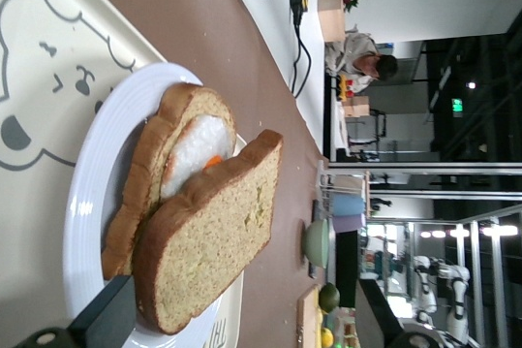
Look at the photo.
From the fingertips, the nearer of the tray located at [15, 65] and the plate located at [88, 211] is the plate.
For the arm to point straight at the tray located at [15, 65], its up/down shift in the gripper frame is 10.5 cm up.
